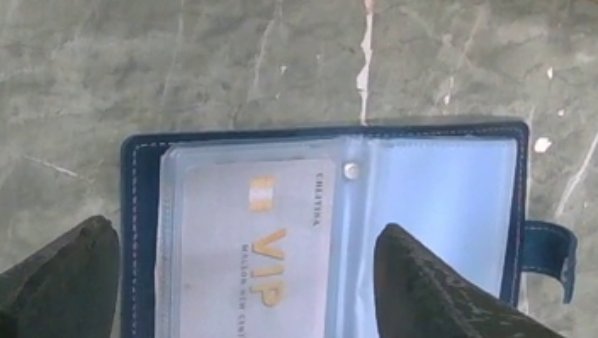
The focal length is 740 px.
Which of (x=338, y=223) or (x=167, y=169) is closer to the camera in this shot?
(x=167, y=169)

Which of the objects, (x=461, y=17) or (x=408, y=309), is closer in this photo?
(x=408, y=309)

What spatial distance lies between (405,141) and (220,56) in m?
0.07

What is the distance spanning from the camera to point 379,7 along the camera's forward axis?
0.26 m

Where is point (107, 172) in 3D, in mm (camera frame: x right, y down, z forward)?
(-60, 1, 226)

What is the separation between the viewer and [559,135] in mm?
301

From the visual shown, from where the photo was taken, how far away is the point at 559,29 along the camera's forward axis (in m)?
0.29

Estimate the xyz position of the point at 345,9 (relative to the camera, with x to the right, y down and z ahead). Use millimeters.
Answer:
(16, -55, 250)

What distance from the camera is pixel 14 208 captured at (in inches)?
8.53

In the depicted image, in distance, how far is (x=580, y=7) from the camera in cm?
29.3

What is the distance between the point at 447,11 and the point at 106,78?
12.5 centimetres

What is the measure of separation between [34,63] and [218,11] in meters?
0.06

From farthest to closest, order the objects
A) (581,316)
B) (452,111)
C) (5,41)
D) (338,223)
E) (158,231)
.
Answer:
(581,316) → (452,111) → (338,223) → (158,231) → (5,41)

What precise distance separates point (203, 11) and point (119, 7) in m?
0.03

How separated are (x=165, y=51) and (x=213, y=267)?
7.0cm

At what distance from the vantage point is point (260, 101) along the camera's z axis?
24.3 cm

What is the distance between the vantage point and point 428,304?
99 millimetres

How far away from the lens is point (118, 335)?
0.24 metres

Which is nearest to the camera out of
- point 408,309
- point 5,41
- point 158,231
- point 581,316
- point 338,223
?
point 408,309

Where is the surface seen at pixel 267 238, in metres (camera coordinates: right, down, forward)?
(-0.011, 0.023, 0.242)

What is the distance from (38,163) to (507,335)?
166 mm

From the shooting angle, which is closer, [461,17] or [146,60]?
[146,60]

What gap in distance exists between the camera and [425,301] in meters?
0.10
